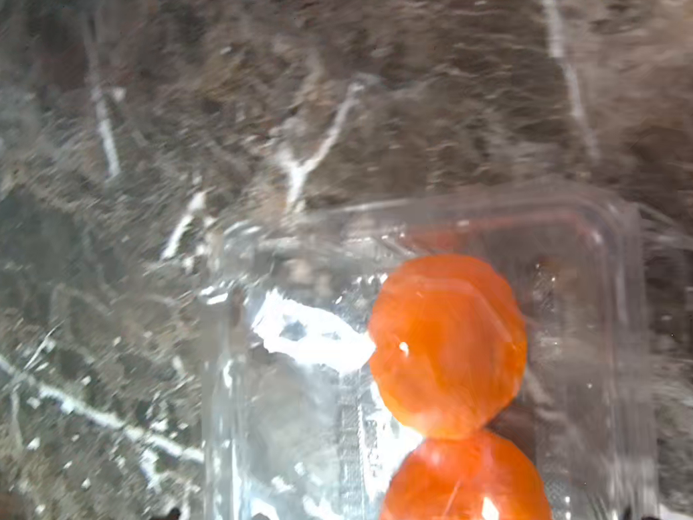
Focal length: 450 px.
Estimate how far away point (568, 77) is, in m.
0.173
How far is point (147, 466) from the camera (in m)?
0.238
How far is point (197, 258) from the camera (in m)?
0.228
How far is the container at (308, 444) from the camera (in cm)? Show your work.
Actual size: about 19.9 cm
Edge pixels: (206, 436), (652, 425)
Size in the image = sqrt((652 - 206)^2 + (436 - 425)^2) = 446 px
Distance from the camera = focal length * actual size / size in the image = 450 * 19.9 / 446 = 20.1 cm
